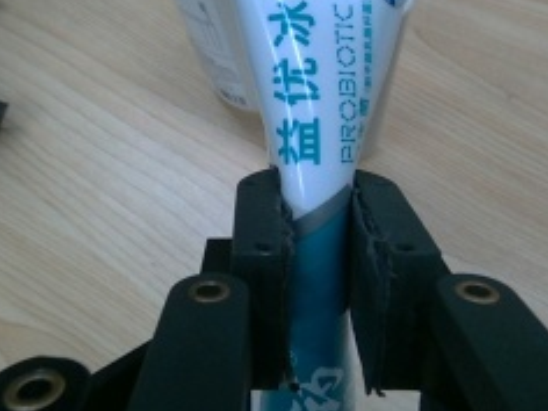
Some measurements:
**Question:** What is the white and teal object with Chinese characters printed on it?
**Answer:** It is a squeeze tube, the kind toothpaste comes in.

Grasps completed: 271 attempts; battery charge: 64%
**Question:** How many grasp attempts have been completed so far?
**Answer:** 271 grasp attempts have been completed.

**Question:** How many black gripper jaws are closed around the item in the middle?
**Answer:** Two black jaws are closed around it.

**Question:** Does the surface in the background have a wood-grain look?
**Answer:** Yes, it does.

**Question:** Estimate the camera's range to the spot located at (x=184, y=5).
**Answer:** ~17.9 cm

